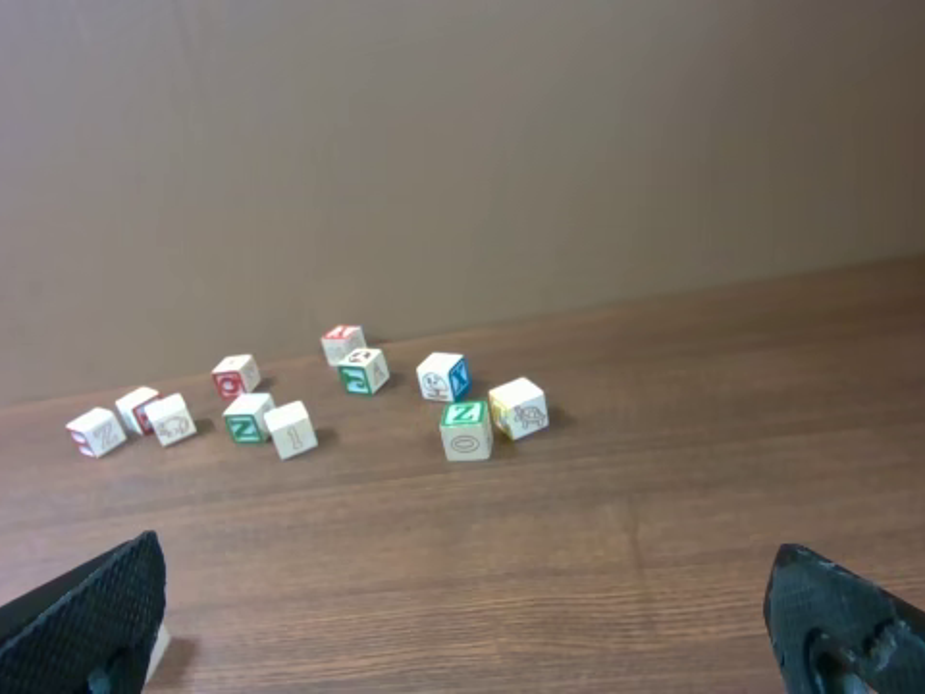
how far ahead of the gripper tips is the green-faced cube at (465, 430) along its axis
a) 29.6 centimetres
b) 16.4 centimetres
a)
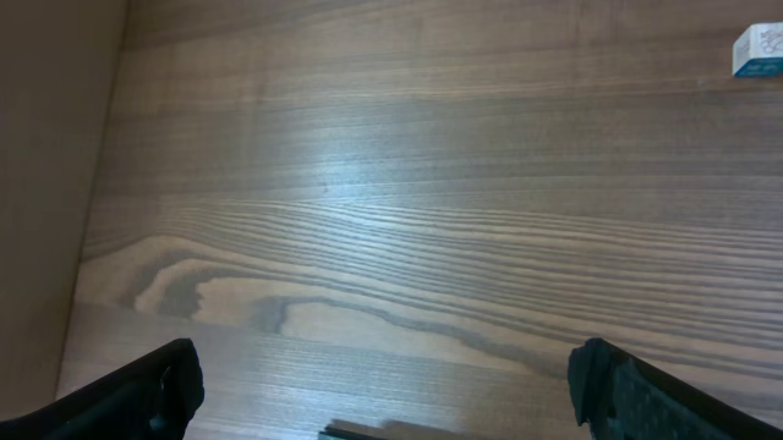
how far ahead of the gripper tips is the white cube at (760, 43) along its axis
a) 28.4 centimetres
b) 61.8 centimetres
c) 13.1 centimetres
a)
